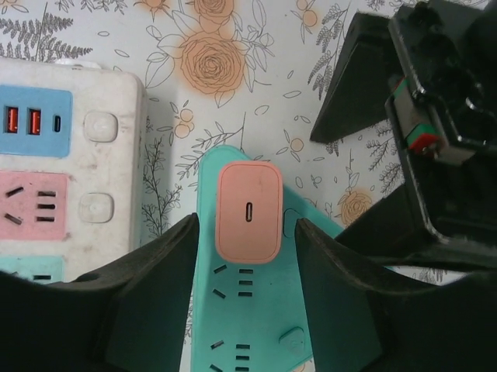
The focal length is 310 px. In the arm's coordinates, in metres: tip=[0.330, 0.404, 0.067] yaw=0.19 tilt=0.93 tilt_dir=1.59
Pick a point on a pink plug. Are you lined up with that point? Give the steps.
Pink plug: at (248, 211)
Going straight down, the gripper lands at: (246, 223)
Gap right in the picture ≈ -0.004 m
Gap up in the picture ≈ 0.007 m
Picture right, in the arm's axes = (cos(yaw), sin(yaw)) = (cos(0.19), sin(0.19)) = (0.982, 0.189)
Picture up, in the arm's axes = (-sin(yaw), cos(yaw)) = (-0.189, 0.982)
Move = gap right × picture right + gap up × picture up = -0.004 × (0.982, 0.189) + 0.007 × (-0.189, 0.982) = (-0.005, 0.006) m
Goal = tip + move = (0.330, 0.404) + (-0.005, 0.006) = (0.325, 0.410) m
Length of the move = √((-0.005)² + 0.006²) = 0.008 m
Lined up (within 0.02 m)? 0.008 < 0.02, so yes
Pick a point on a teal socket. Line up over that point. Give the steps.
Teal socket: at (260, 329)
Going straight down, the gripper lands at: (246, 223)
Gap right in the picture ≈ 0.013 m
Gap up in the picture ≈ -0.061 m
Picture right, in the arm's axes = (cos(yaw), sin(yaw)) = (cos(0.19), sin(0.19)) = (0.982, 0.189)
Picture up, in the arm's axes = (-sin(yaw), cos(yaw)) = (-0.189, 0.982)
Move = gap right × picture right + gap up × picture up = 0.013 × (0.982, 0.189) + (-0.061) × (-0.189, 0.982) = (0.024, -0.057) m
Goal = tip + move = (0.330, 0.404) + (0.024, -0.057) = (0.354, 0.347) m
Length of the move = √(0.024² + (-0.057)²) = 0.062 m
Lined up to begin with (within 0.02 m)? 0.062 ≥ 0.02, so no
